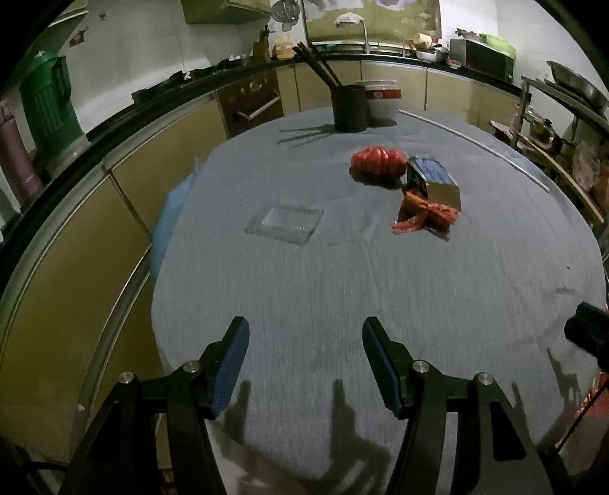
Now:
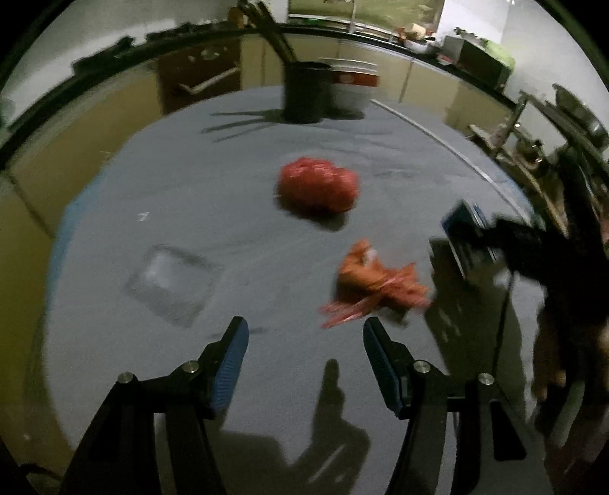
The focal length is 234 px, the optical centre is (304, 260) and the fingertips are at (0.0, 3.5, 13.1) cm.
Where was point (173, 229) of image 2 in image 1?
[277, 195]
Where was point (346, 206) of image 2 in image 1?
[401, 172]
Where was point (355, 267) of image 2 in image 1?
[410, 194]
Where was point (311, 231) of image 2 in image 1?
[379, 189]
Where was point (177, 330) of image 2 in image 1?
[297, 246]
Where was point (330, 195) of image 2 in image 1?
[390, 165]
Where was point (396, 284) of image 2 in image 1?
[436, 206]
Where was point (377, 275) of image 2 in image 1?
[423, 199]
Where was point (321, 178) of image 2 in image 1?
[382, 156]
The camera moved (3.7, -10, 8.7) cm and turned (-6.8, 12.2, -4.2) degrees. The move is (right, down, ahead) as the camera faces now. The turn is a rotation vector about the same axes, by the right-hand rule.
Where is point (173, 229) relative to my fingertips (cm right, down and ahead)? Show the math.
In image 1: (277, 195)
Lens distortion: noticeable, but triangulation still works here
Without the rotation = (277, 195) rotated by (6.8, -12.2, 4.2) degrees = (229, 156)
Shift in y = 156 - 229 = -73 px
Pixels from centre = 156 - 260 = -104 px
Depth = (focal length * move down - pixels from centre * move ahead) / shift = (234 * (-10) - (-104) * 8.7) / (-73) = (-2340 - (-904.8)) / (-73) = -1435.2 / (-73) = 19.7 cm
Right of the camera ≈ -12.5 cm
Down from the camera ≈ -3.0 cm
From the fingertips = (right, down, depth) - fingertips = (-12.5, -3.0, 19.7) - (0.0, 3.5, 13.1) = (-12.5, -6.5, 6.6) cm
Between the fingers? no
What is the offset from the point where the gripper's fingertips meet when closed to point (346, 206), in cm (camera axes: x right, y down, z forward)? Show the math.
In image 1: (401, 172)
Lens distortion: too large to triangulate
Depth ≈ 20.8 cm
Right of the camera ≈ 3.9 cm
Down from the camera ≈ -5.0 cm
From the fingertips = (right, down, depth) - fingertips = (3.9, -5.0, 20.8) - (0.0, 3.5, 13.1) = (3.9, -8.5, 7.7) cm
Between the fingers? no
